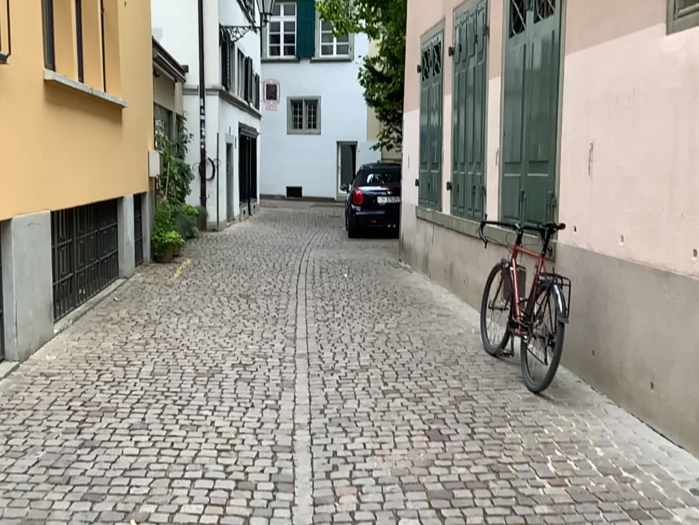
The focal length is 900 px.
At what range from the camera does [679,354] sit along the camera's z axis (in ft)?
15.0

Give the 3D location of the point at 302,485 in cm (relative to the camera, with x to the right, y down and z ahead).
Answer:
(-22, 103, 415)

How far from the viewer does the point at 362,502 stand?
3.96 meters

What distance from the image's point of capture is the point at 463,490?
4.09 meters

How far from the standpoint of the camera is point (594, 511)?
12.5ft

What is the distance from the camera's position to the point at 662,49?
478cm

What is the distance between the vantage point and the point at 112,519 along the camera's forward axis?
3.67 meters

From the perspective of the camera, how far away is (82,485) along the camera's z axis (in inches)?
158

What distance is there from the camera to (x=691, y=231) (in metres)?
4.45

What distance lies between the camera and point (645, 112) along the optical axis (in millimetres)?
4958
